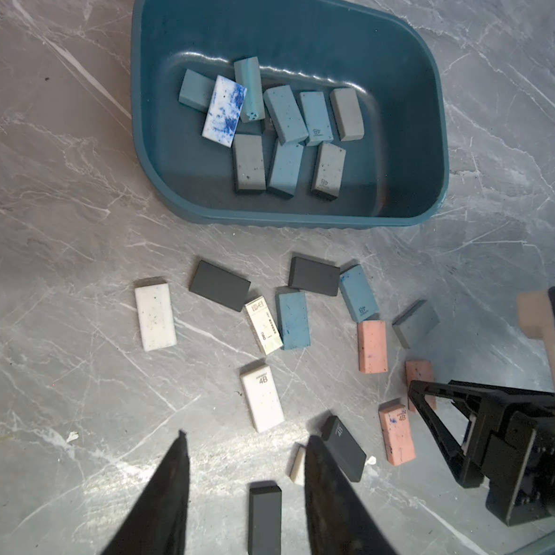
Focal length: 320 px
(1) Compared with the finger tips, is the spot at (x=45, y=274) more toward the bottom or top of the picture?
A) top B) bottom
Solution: A)
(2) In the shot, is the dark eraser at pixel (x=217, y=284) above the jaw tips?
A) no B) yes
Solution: B)
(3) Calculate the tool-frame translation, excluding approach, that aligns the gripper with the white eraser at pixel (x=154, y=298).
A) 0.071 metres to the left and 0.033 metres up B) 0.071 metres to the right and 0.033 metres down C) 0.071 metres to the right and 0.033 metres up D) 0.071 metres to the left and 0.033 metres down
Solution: D)
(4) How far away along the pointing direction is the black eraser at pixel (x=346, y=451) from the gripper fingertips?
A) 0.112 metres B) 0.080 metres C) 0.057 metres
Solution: A)
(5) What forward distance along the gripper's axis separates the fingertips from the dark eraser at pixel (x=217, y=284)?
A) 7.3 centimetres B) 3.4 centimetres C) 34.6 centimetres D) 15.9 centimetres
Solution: D)
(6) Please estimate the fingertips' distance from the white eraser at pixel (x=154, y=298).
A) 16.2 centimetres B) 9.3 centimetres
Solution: A)
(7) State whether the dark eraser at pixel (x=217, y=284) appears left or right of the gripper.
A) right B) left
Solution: B)
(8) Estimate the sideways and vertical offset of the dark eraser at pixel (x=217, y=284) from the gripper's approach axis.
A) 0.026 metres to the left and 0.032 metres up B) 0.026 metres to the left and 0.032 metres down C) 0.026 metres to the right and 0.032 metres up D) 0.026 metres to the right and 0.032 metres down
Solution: B)
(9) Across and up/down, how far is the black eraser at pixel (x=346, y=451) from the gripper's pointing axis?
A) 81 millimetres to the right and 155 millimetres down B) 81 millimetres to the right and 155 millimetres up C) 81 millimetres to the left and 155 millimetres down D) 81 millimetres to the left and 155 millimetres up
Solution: A)
